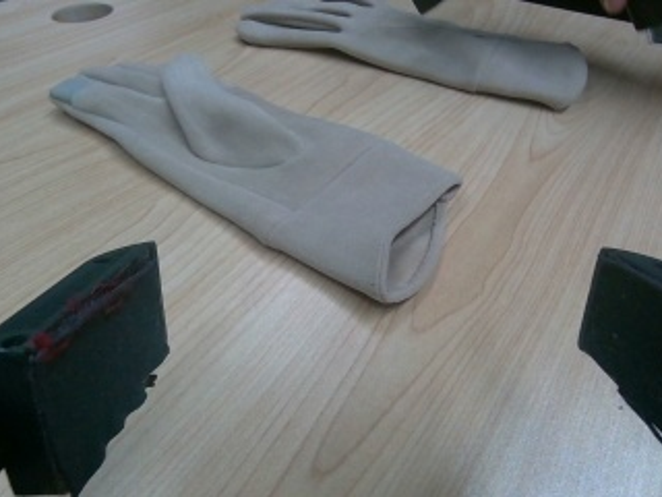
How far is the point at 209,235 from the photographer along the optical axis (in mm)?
192

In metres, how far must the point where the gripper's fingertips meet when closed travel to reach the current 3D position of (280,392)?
0.055

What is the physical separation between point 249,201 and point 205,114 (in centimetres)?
6.2

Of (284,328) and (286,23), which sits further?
(286,23)

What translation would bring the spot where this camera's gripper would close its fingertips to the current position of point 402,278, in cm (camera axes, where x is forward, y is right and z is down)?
(6.1, 1.7, 0.5)

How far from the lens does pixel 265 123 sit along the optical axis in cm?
22.3

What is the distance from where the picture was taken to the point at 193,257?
182mm

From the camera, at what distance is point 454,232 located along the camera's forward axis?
193mm

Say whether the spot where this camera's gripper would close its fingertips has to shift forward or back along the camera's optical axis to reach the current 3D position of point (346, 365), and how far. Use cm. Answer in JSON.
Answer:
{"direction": "forward", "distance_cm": 3.5}

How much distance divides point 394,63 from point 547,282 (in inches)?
7.39

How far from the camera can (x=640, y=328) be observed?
7.6cm

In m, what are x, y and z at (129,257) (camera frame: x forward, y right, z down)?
(0.081, -0.036, 0.002)

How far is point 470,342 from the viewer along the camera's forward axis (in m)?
0.154

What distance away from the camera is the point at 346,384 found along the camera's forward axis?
143 mm

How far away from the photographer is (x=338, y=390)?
0.142 m

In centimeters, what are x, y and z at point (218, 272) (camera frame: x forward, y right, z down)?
(17.6, -4.4, 0.9)

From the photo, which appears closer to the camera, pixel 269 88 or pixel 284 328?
pixel 284 328

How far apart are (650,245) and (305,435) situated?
6.43 inches

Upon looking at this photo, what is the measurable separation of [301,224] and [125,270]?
117 millimetres

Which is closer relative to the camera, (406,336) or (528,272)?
(406,336)

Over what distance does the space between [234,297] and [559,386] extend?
0.377ft

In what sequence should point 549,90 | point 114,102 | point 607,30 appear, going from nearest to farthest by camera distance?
point 114,102 < point 549,90 < point 607,30

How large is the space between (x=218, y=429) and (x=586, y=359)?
12.2 cm

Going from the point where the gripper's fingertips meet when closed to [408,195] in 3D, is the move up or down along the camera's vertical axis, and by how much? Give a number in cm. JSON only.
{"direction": "up", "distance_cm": 3.0}

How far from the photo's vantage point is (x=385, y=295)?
0.161 metres

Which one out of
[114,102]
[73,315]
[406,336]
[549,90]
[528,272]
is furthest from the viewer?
[549,90]

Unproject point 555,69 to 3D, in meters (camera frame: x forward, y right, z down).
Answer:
(0.285, 0.144, -0.114)
